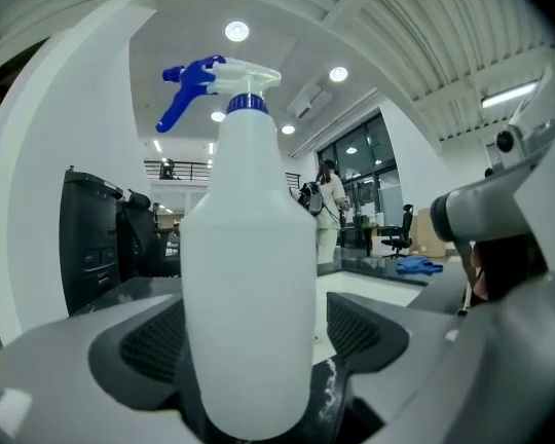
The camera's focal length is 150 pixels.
1. What's the length of the vector from the spot at pixel 191,135 to the bottle at 247,267?
Somewhere around 733 centimetres.
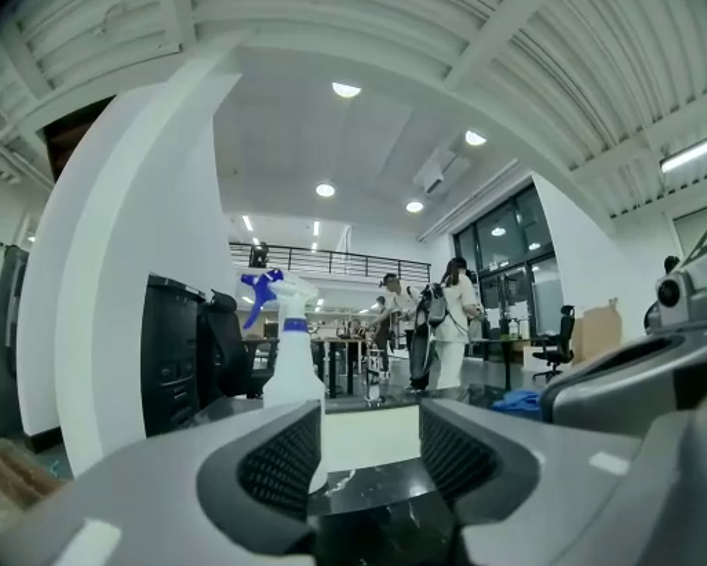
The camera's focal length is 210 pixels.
2. What's the length of the vector from the spot at pixel 301,236 to the spray bottle at 292,364?
Somewhere around 788 centimetres.
